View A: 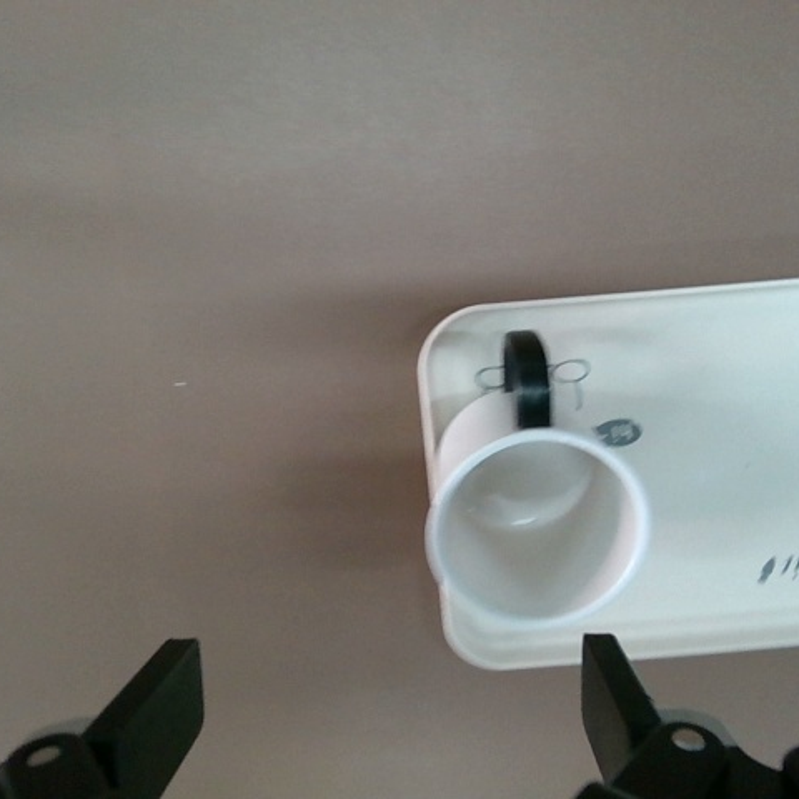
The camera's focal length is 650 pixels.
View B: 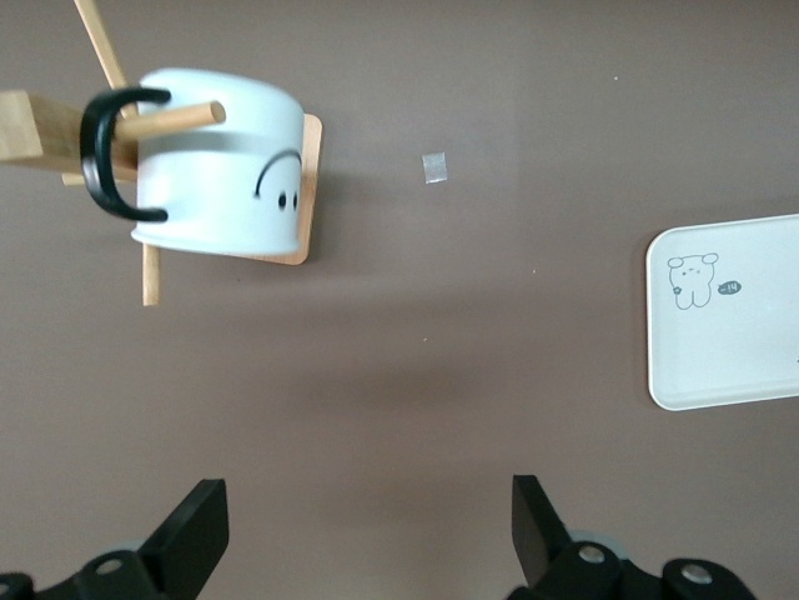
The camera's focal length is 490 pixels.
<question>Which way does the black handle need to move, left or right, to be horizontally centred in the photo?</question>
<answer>right</answer>
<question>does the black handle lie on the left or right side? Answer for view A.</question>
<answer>right</answer>
